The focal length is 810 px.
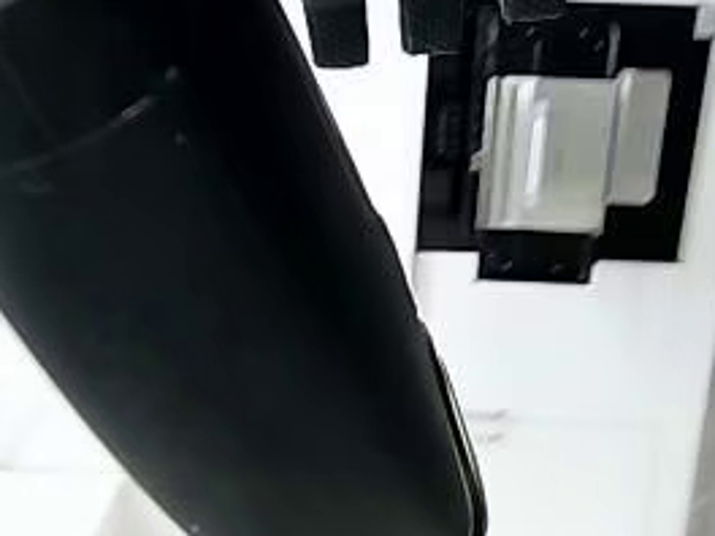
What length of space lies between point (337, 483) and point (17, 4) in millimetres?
52

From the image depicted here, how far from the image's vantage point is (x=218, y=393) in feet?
0.23

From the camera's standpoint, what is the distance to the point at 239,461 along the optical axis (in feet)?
0.25

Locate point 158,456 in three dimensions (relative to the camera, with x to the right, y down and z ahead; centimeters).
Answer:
(-1.8, 1.7, 7.7)

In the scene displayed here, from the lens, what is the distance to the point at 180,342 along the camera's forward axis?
68 millimetres

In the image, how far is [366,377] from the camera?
0.08 meters

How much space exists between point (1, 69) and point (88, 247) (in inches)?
0.59

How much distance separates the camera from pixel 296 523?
0.08 meters

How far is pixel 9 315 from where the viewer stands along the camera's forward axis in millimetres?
68

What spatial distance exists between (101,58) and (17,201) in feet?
0.04

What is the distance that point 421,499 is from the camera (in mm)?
87

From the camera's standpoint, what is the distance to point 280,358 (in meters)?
0.07

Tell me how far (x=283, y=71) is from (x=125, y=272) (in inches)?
0.77

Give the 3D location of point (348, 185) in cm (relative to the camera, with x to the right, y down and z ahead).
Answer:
(-0.1, -0.7, 7.0)

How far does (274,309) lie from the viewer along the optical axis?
6.7cm

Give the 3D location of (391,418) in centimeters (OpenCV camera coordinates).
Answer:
(0.3, 1.4, 8.0)
